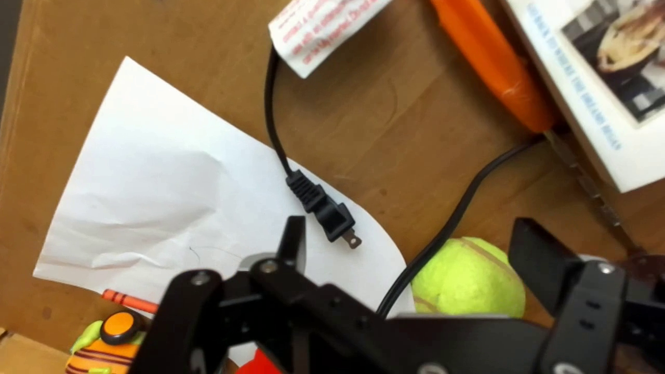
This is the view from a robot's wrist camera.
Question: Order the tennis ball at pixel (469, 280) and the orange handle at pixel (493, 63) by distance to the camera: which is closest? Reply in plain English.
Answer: I'd say the orange handle.

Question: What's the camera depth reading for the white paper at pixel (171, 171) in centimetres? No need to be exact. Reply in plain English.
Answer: Roughly 23 centimetres from the viewpoint.

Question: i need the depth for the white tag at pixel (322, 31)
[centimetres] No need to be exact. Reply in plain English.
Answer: Somewhere near 15 centimetres.

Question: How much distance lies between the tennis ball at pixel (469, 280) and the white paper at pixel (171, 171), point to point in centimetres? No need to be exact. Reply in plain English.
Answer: It comes to 18 centimetres.

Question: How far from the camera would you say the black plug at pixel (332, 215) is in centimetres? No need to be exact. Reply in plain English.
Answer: It's 22 centimetres away.

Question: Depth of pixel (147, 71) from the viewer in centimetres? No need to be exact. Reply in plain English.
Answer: Looks like 20 centimetres.

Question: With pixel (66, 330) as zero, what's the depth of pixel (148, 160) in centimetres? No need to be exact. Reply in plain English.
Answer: That's about -13 centimetres.

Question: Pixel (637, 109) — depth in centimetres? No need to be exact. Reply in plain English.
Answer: Roughly 15 centimetres.

